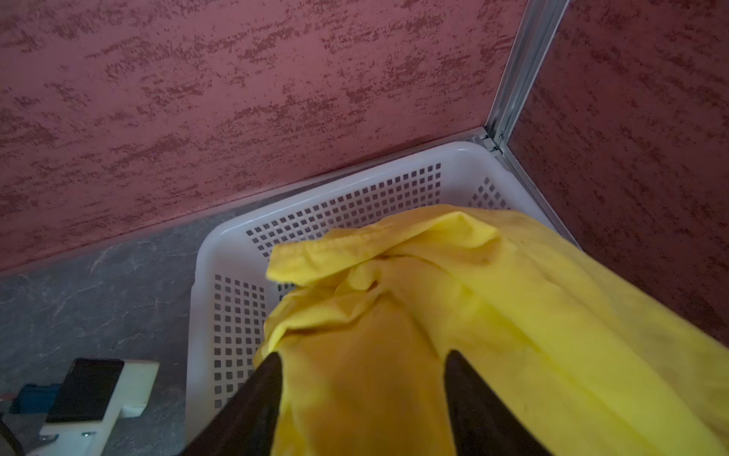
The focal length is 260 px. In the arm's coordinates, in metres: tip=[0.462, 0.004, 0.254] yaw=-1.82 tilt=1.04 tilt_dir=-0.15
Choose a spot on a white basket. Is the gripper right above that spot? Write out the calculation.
White basket: pixel (454, 173)
Where the gripper would land: (390, 385)
Gap right in the image ≈ 0.099 m
Gap up in the image ≈ 0.215 m
Image right, in the arm's axes = (cos(yaw), sin(yaw)) = (cos(-1.82), sin(-1.82)) = (-0.247, -0.969)
Image up, in the arm's axes = (-sin(yaw), cos(yaw)) = (0.969, -0.247)
Move = gap right × image right + gap up × image up = 0.099 × (-0.247, -0.969) + 0.215 × (0.969, -0.247) = (0.184, -0.149) m
Target = tip + move = (0.462, 0.004) + (0.184, -0.149) = (0.646, -0.145) m
Length of the move = √(0.184² + (-0.149)²) = 0.237 m
Lined up (within 0.02 m)? 0.237 ≥ 0.02, so no
